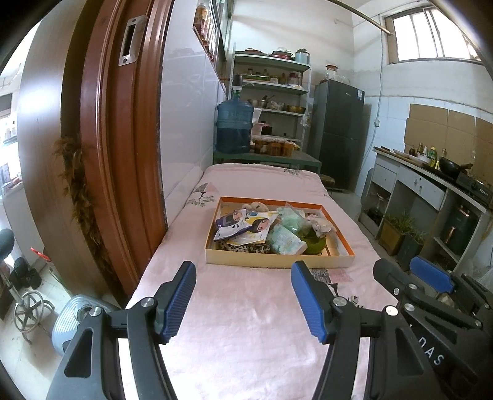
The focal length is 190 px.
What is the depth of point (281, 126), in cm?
238.4
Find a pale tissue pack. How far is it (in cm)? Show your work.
Pixel: (285, 242)
Endpoints: (269, 232), (299, 254)
Size in pixels = sqrt((299 - 269)**2 + (254 - 232)**2) = 37 px
Physical size ~ 7.5 cm
Distance from the camera = focal length * physical size / size in pixels = 190 * 7.5 / 37 = 38.5 cm
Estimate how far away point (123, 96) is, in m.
0.215
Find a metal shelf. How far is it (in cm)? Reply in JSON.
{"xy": [271, 88], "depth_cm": 205.0}
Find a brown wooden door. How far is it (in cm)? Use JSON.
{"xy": [102, 154], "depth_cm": 25.2}
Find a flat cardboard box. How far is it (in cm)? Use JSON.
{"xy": [277, 262], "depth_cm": 33.6}
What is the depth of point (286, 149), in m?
1.330
